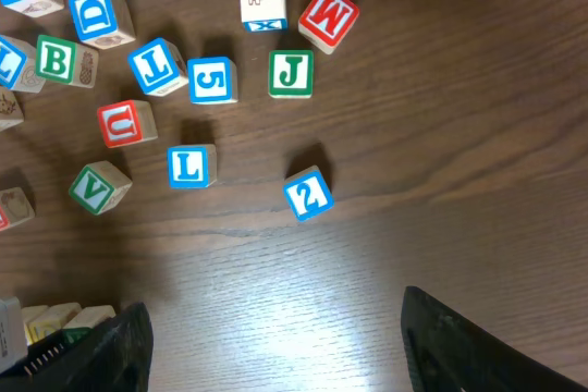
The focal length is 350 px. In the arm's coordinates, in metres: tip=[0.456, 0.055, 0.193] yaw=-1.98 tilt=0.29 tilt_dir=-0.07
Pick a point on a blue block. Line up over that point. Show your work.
Blue block: at (306, 191)
Where the gripper would land: (289, 207)
Offset right in the picture ≈ 0.012 m
Offset up in the picture ≈ 0.013 m
Picture right, in the arm's axes = (cos(yaw), sin(yaw)) = (cos(-1.98), sin(-1.98)) = (-0.398, -0.917)
Picture up, in the arm's axes = (-sin(yaw), cos(yaw)) = (0.917, -0.398)
Move = offset right * picture right + offset up * picture up = 0.012 * (-0.398, -0.917) + 0.013 * (0.917, -0.398) = (0.007, -0.016) m
New position = tip + move = (0.456, 0.055) + (0.007, -0.016) = (0.463, 0.039) m
Distance to move = sqrt(0.007^2 + (-0.016)^2) = 0.017 m
Already lined up (within 0.02 m)? 0.017 < 0.02, so yes
